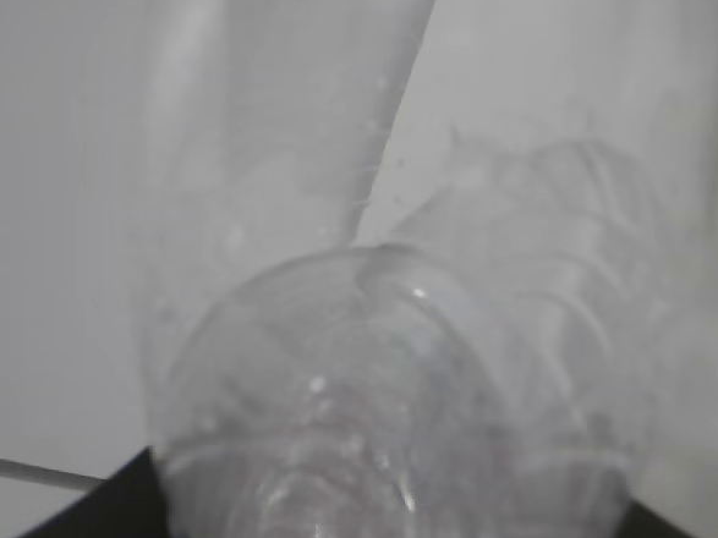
distance camera the point at (94, 316)
[inches] A rough figure will do. Tell me briefly.
Around 13 inches.
distance camera the point at (102, 224)
[inches] A rough figure will do. Tell me briefly.
Around 13 inches.
distance camera the point at (54, 82)
[inches] A rough figure will do. Tell me briefly.
Around 13 inches.
distance camera the point at (74, 273)
[inches] A rough figure will do. Tell me briefly.
Around 13 inches.
